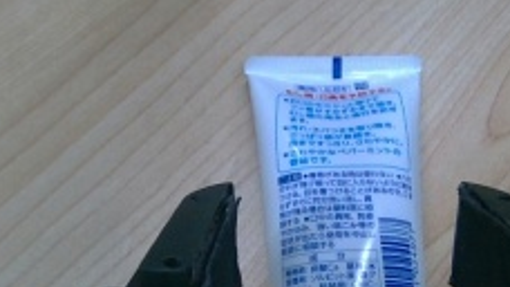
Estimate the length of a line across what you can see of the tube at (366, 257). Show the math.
Physical span ≈ 4.2 cm
Edge pixels: (271, 262), (421, 255)
Apparent span = sqrt((421 - 271)^2 + (262 - 255)^2) = 150 px
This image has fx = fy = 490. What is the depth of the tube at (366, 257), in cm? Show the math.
Depth = focal length * physical span / apparent span = 490 * 4.2 / 150 = 13.7 cm
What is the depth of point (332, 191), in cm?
13.9
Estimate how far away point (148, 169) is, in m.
0.169
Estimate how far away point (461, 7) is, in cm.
18.7
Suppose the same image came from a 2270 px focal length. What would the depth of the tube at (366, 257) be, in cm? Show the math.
Depth = focal length * physical span / apparent span = 2270 * 4.2 / 150 = 63.6 cm
